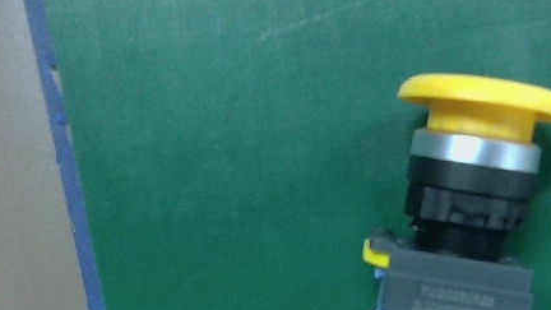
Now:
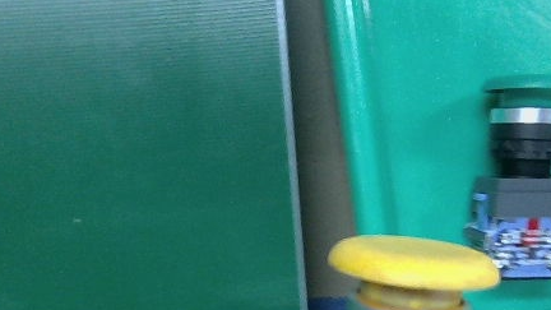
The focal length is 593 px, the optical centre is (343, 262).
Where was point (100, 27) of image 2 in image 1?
out of view
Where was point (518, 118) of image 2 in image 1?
moved
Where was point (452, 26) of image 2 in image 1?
out of view
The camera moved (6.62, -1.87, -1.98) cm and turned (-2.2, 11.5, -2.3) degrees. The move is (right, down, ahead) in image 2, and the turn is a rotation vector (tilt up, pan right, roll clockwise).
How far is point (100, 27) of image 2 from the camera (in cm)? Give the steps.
Same point in image 1: out of view, so can't triangulate
Depth ≈ 16.0 cm
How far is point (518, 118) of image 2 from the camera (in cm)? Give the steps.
Same point in image 1: it moved, so can't triangulate
Depth ≈ 22.2 cm
